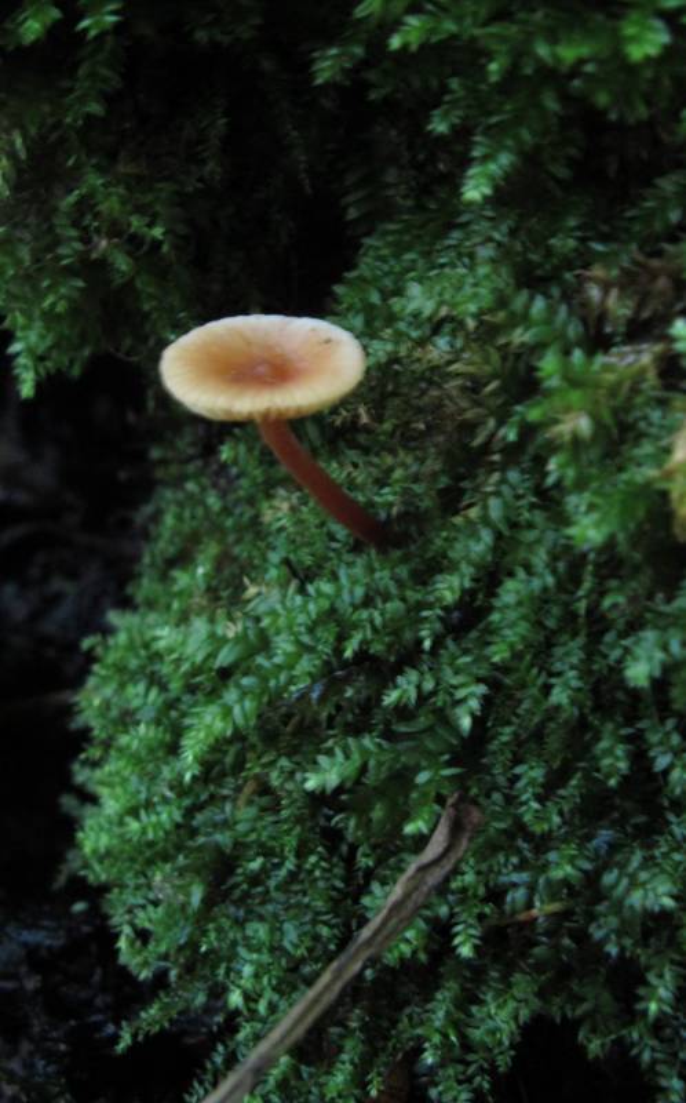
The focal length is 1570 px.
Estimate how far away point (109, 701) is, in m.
0.171
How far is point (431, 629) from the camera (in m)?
0.141
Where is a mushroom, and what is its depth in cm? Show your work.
Location: (273, 389)
Edges: (207, 323), (386, 538)
Size in the image = sqrt((386 - 207)^2 + (538 - 323)^2) = 280 px
Real size ≈ 2.4 cm
Distance = focal length * real size / size in the image = 1570 * 2.4 / 280 = 13.5 cm
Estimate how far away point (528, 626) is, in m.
0.137
